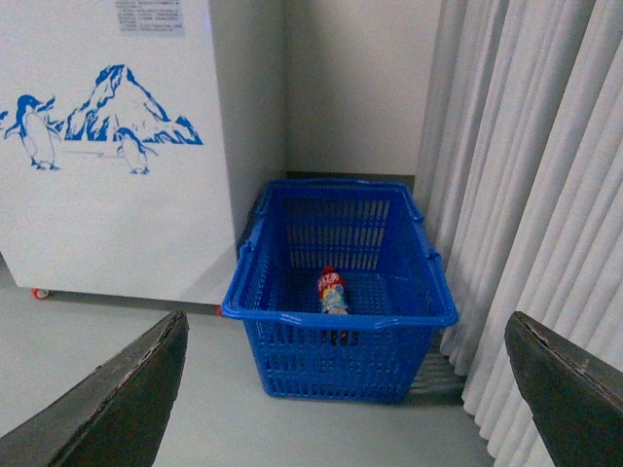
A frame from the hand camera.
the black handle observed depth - Not found
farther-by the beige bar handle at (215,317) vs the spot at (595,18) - No beige bar handle in this image
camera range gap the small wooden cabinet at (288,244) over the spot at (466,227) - Small wooden cabinet not visible
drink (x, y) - (331,290)
